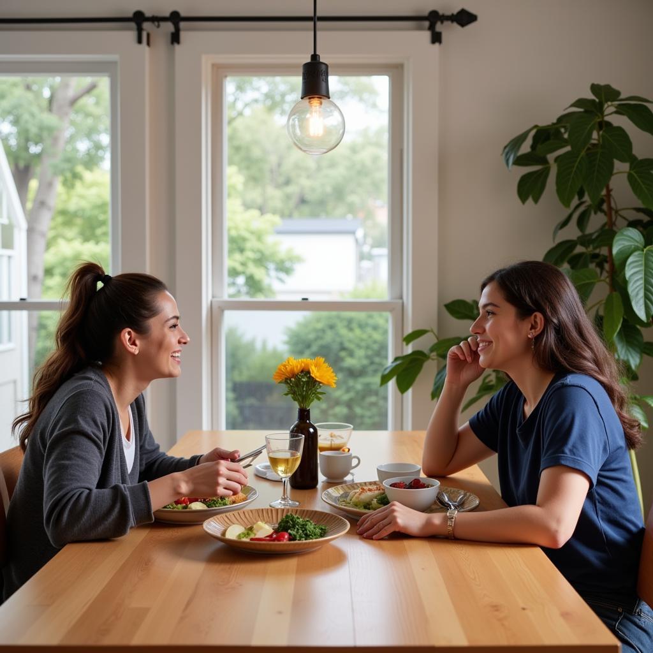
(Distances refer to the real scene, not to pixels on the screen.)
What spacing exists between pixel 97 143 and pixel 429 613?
2.91m

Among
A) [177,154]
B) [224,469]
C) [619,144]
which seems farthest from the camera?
[177,154]

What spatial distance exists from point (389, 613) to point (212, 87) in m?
2.82

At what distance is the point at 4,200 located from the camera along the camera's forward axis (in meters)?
3.49

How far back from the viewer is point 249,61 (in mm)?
3326

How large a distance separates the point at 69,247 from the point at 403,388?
1677 mm

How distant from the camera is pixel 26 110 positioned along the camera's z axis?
11.3ft

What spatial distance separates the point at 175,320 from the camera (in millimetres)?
1852

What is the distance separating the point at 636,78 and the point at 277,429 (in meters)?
2.19

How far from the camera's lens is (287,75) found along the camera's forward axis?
3396 mm

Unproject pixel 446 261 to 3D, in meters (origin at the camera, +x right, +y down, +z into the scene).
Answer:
(0.53, -0.29, 3.30)

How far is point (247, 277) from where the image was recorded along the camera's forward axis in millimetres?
3490

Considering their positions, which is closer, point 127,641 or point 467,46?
point 127,641

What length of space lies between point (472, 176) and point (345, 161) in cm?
58

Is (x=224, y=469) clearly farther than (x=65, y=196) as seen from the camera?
No

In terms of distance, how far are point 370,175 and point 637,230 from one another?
1.24 m

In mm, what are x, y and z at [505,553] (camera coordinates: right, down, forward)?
(323, 409, 1366)

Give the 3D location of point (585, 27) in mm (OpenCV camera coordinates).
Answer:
(1106, -1278, 3229)

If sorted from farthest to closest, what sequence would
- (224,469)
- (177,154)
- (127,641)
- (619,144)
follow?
(177,154) > (619,144) > (224,469) > (127,641)

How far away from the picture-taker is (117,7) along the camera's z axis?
10.7 ft

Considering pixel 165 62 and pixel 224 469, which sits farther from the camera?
pixel 165 62

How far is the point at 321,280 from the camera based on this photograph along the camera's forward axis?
350 cm

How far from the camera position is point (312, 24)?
10.6ft
